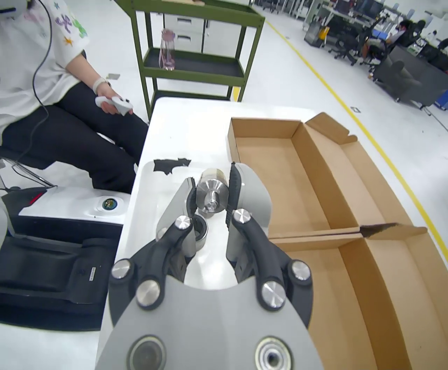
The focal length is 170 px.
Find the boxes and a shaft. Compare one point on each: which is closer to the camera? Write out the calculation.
Boxes: at (280, 168), depth ≈ 44.9 cm
Shaft: at (210, 197), depth ≈ 10.9 cm
Comparison: 10.9 < 44.9
Answer: shaft
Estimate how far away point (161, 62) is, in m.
1.02
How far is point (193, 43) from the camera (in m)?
1.53
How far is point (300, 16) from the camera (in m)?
4.02
